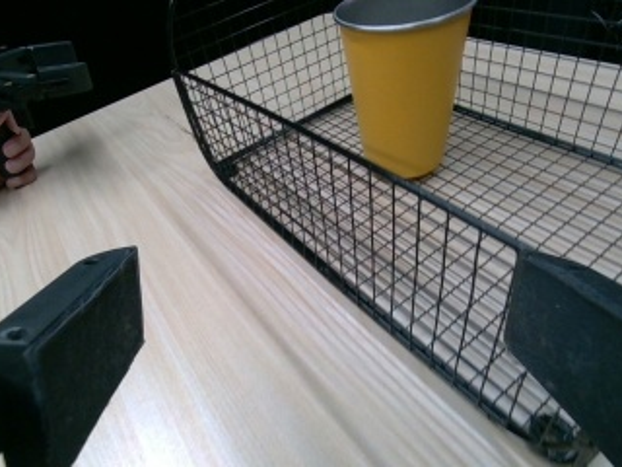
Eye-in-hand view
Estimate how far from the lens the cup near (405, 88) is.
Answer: Roughly 258 millimeters from the viewpoint.
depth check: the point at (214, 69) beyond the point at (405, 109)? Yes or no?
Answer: Yes.
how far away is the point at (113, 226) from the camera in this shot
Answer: Looks like 344 millimeters.
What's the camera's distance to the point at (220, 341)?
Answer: Depth: 245 millimeters.
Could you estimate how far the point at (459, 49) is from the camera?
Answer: About 258 millimeters from the camera.
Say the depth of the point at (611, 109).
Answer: Depth: 354 millimeters.
